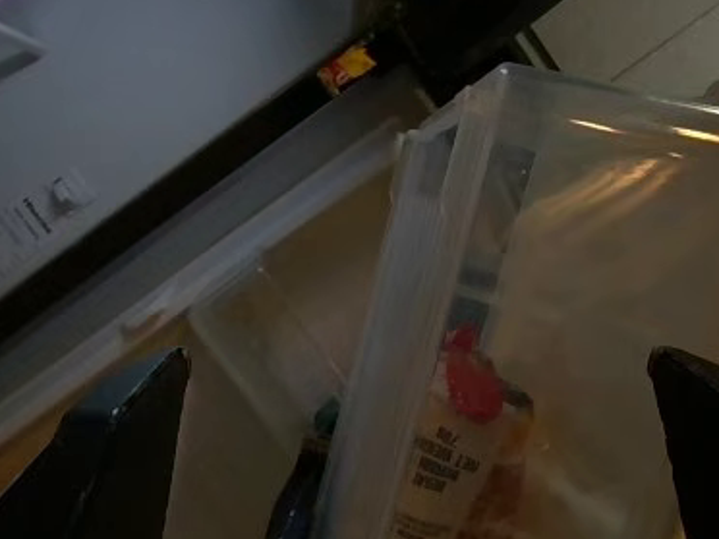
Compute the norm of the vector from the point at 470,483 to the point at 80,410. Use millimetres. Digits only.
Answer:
104
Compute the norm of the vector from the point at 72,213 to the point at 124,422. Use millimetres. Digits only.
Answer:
556
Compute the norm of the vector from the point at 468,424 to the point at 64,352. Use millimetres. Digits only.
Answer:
515
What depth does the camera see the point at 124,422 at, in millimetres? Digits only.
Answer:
83
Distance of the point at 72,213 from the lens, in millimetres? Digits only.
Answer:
600
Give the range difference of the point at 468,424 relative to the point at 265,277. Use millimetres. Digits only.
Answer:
-422
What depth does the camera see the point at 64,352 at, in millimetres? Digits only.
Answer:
611
